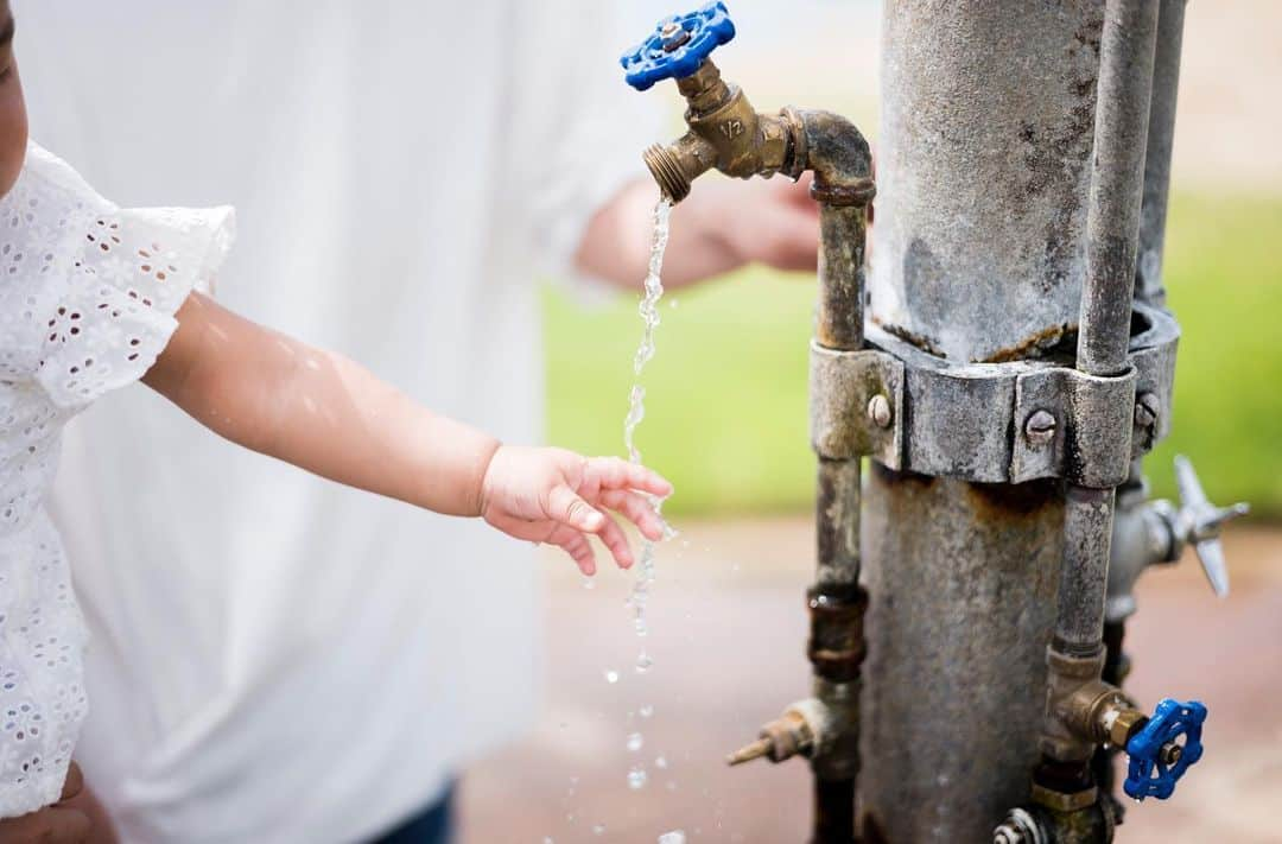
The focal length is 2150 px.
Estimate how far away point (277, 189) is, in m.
1.392
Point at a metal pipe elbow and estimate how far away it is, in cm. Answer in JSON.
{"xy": [833, 157], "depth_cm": 94.6}
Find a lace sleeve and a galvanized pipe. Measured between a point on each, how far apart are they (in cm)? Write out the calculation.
Lace sleeve: at (126, 296), depth ≈ 105.1 cm
Galvanized pipe: at (1084, 571), depth ≈ 93.9 cm
Offset across the image ≈ 46.2 cm
Depth offset = 105.1 - 93.9 = 11.2 cm
Distance = √(offset across the image² + depth offset²) = √(46.2² + 11.2²) = 47.5 cm
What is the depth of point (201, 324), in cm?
108.4
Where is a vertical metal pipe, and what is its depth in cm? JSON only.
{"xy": [838, 543], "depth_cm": 99.6}
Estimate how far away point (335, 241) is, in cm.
139.8
